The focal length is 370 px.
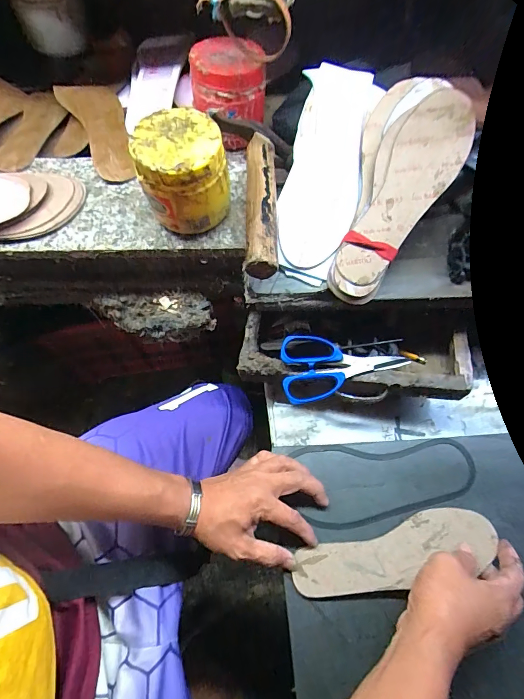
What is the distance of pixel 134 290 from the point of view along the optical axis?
503 mm

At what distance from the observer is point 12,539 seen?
386 mm

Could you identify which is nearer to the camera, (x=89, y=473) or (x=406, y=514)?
(x=89, y=473)

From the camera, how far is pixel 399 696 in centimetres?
26.9

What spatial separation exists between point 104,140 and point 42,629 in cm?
56.7

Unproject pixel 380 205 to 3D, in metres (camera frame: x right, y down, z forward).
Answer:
(0.131, -0.159, 0.406)

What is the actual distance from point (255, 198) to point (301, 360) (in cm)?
20.0

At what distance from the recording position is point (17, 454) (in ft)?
0.997

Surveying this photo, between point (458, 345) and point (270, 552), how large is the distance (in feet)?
1.131

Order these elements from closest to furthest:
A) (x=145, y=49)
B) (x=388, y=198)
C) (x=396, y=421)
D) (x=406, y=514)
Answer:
(x=388, y=198) → (x=406, y=514) → (x=396, y=421) → (x=145, y=49)

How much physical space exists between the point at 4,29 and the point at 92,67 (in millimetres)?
131

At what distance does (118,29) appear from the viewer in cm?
57.0

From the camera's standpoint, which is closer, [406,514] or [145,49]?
[406,514]

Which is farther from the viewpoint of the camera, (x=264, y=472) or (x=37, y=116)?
(x=37, y=116)

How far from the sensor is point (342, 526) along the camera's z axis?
17.49 inches

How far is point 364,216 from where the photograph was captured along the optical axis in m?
0.406

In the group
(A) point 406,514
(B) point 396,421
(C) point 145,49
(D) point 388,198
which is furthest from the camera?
(C) point 145,49

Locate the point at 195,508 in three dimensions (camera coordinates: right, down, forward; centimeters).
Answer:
(-7.3, 17.4, 40.2)

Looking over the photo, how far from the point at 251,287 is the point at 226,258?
2.12 inches

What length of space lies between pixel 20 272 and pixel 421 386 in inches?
21.10

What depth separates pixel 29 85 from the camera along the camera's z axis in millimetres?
589

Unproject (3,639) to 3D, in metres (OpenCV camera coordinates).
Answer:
(-0.193, 0.217, 0.274)

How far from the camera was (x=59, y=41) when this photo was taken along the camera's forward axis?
23.69 inches
